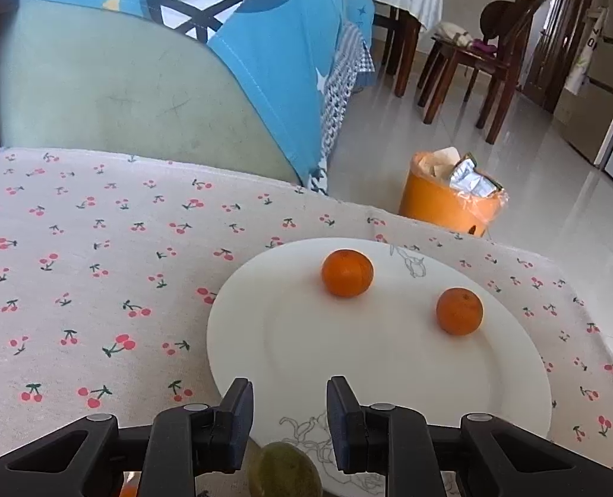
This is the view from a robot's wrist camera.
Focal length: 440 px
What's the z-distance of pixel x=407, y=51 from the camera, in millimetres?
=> Depth: 2352 mm.
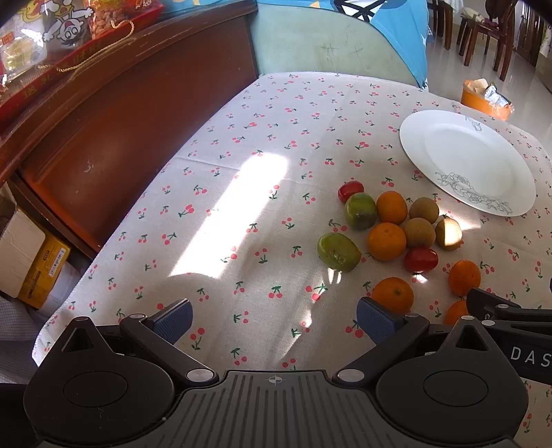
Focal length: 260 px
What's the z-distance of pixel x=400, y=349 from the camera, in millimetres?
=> Depth: 71 mm.
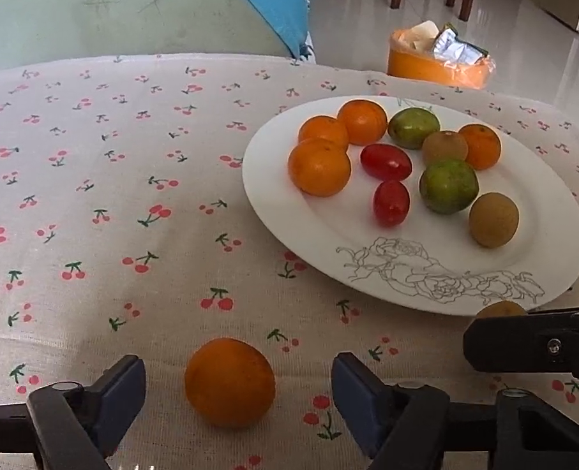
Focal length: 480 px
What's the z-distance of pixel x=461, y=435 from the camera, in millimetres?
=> Depth: 86 mm.
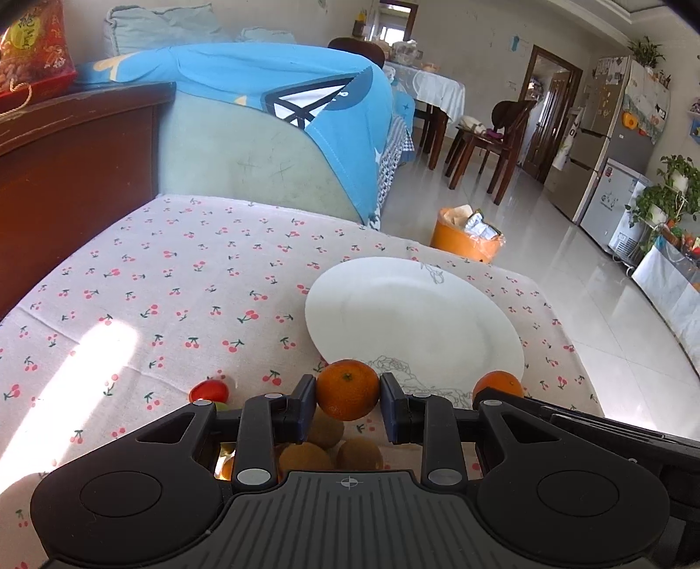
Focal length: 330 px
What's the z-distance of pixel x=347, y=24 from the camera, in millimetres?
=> Depth: 1958 mm.
